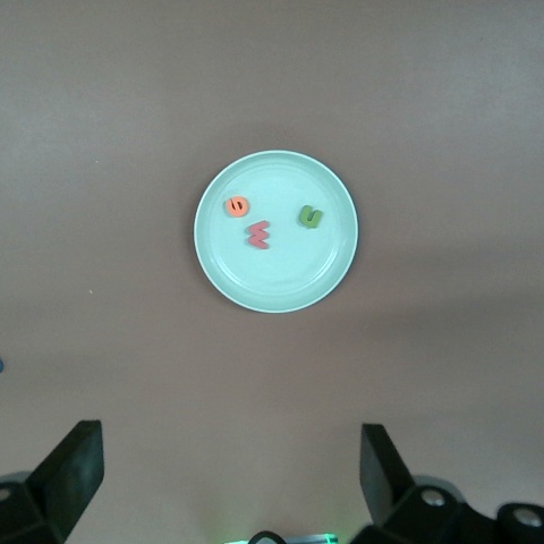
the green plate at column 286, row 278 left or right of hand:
Right.
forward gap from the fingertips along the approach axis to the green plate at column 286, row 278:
40.7 cm.
